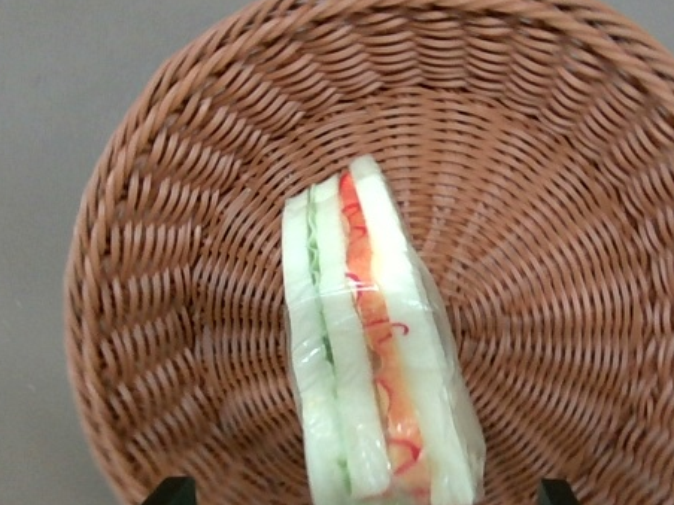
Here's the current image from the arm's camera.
Trimming one side off the image so that the basket at pixel column 604, row 237 stays in, which side goes, the left or right? -> left
Which border of the frame, right or left, lies nearest the basket at pixel column 604, row 237? -> right
